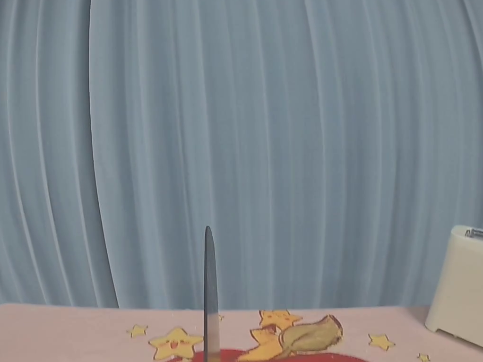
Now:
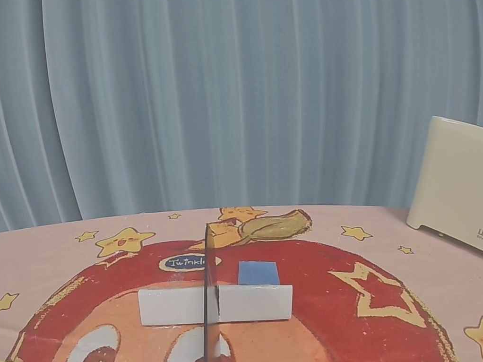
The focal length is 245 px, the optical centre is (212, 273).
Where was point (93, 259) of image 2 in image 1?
[150, 361]
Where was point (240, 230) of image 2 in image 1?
[280, 340]
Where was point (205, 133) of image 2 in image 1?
[237, 219]
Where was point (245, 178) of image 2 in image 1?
[272, 262]
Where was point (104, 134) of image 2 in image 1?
[142, 212]
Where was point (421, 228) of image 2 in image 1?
[438, 332]
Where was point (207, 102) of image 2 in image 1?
[239, 191]
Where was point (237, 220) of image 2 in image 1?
[276, 327]
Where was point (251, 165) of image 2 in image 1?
[278, 250]
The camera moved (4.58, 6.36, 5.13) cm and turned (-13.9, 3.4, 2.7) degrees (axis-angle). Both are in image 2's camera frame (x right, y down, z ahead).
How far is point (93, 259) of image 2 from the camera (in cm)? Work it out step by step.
Same point in image 1: (150, 361)
Lens distortion: too large to triangulate
Depth by eye ≈ 28.7 cm
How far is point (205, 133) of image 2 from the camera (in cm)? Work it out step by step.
Same point in image 1: (237, 219)
Lens distortion: too large to triangulate
Depth by eye ≈ 72.6 cm
